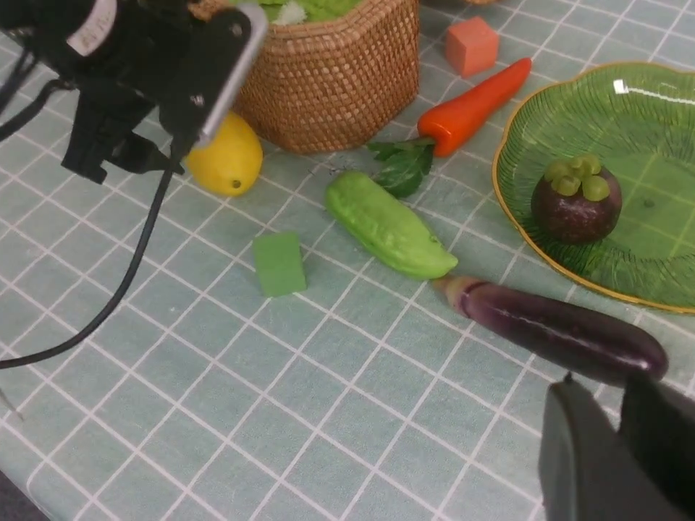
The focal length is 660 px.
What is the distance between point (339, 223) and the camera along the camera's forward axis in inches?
21.55

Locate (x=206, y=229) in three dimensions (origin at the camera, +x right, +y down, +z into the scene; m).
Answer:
(-0.120, -0.026, 0.558)

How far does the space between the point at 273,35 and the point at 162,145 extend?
0.179 meters

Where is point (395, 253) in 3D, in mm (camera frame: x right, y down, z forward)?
(36, -5, 485)

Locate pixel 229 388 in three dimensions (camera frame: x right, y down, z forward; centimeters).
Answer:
(-8.5, 9.2, 47.0)

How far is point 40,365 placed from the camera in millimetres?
495

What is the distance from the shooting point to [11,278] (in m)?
0.546

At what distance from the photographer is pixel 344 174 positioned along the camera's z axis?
1.713ft

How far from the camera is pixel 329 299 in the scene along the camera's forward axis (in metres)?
0.505

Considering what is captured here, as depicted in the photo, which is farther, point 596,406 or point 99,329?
point 99,329

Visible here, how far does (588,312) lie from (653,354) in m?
0.047

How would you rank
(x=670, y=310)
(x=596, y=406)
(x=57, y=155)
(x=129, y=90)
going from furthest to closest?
(x=57, y=155) > (x=670, y=310) > (x=129, y=90) > (x=596, y=406)

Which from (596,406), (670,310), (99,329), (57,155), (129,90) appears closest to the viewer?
(596,406)

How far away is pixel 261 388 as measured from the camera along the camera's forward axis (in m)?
0.468

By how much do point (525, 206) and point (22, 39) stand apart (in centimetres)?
37.3

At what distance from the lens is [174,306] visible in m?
0.515

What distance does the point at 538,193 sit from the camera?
0.494 metres

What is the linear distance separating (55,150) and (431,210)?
1.197ft

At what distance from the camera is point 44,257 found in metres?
0.556

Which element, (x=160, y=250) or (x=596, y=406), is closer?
(x=596, y=406)

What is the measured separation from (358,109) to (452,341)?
21.8 cm

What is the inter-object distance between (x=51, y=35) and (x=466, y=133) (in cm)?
34.4
